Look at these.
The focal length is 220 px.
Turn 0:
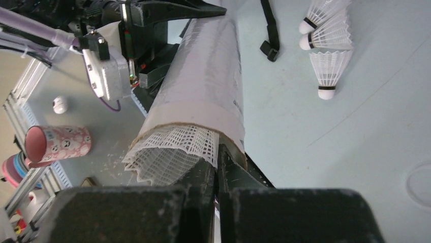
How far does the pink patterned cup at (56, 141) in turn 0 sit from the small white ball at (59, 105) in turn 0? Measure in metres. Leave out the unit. 0.166
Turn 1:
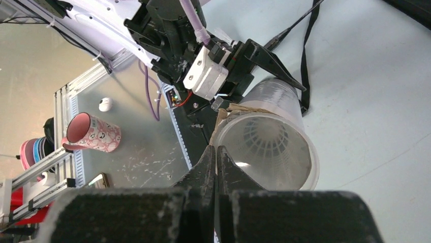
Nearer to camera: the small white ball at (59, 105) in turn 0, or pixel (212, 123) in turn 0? pixel (212, 123) in turn 0
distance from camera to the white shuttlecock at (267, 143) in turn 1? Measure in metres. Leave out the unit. 0.181
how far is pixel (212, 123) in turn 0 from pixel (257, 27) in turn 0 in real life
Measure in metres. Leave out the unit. 0.368
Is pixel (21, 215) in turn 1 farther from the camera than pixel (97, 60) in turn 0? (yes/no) Yes.
